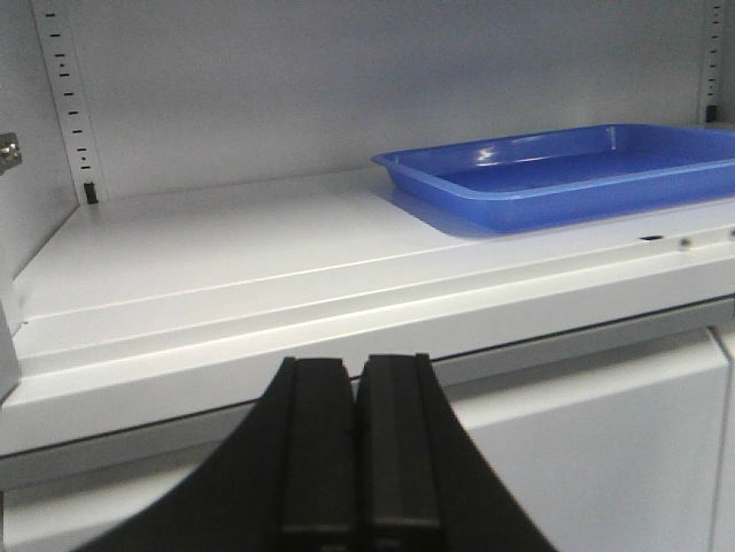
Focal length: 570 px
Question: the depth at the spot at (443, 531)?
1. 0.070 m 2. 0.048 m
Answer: 1

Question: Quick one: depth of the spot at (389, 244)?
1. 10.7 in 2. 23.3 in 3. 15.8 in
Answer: 3

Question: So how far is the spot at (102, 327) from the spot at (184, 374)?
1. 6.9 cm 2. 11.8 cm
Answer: 1

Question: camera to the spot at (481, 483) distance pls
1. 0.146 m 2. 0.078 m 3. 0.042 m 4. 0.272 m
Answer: 2

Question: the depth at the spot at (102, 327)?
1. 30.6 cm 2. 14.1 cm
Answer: 1

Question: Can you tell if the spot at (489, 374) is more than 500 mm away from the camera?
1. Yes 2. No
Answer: 2

